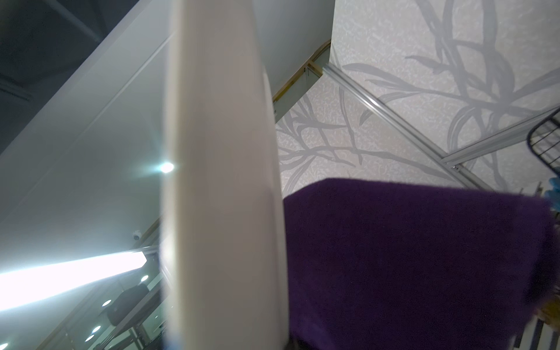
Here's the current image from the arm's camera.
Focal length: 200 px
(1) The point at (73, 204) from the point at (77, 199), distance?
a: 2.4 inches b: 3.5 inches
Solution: a
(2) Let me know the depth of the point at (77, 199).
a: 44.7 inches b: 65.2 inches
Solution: b
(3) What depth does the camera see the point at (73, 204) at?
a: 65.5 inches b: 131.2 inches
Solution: a
